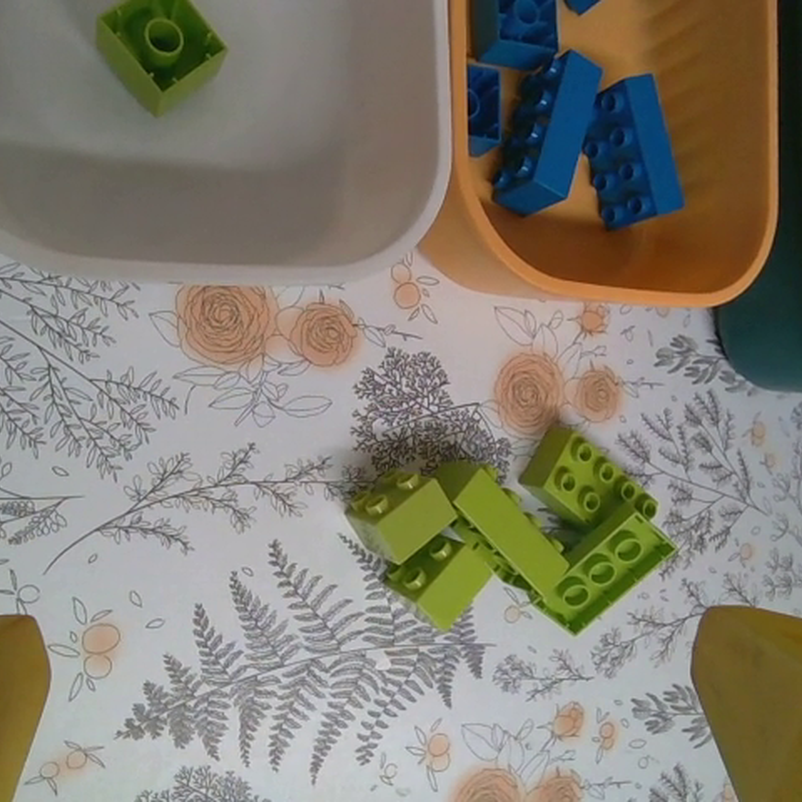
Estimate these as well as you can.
- If only the orange container at x=709, y=50 can move, must it move right to line up with the gripper? Answer yes or no.
- No.
- The white bowl at x=301, y=171 is where the lime green brick at x=445, y=575 has to end up. Which way does it move, left or right?
- Left.
- Tell me whether the lime green brick at x=445, y=575 needs to go down or up in the image to reach the white bowl at x=301, y=171.
- Up.
- Does a forward translation of 20 cm carry the gripper's fingertips past the point level with the lime green brick at x=445, y=575? Answer yes or no.
- Yes.
- Which vertical direction in the image is the lime green brick at x=445, y=575 from the orange container at x=709, y=50? Answer up or down.
- Down.
